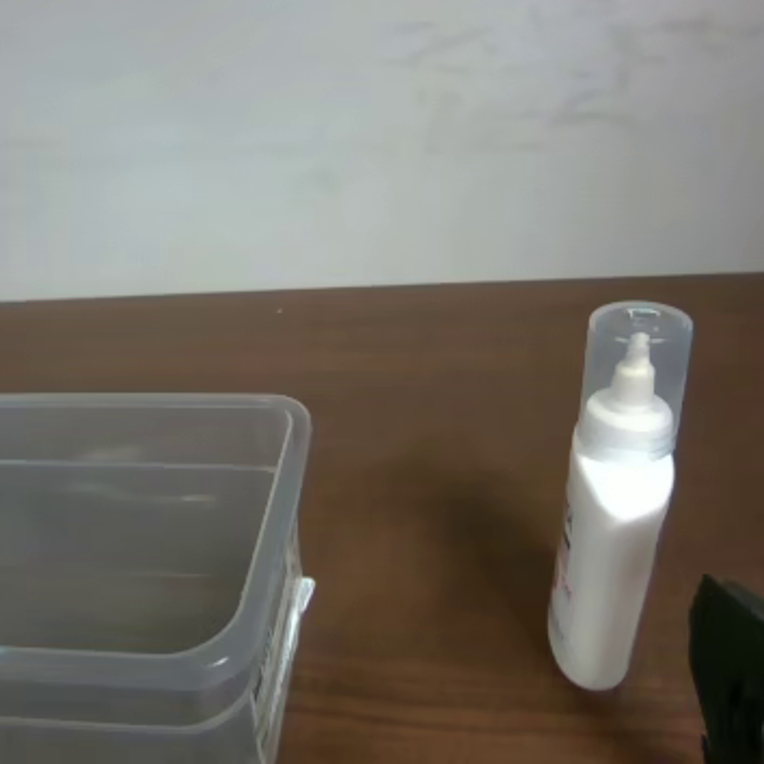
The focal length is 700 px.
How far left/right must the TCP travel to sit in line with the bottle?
Right: 4.0 in
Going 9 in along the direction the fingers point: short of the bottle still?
No
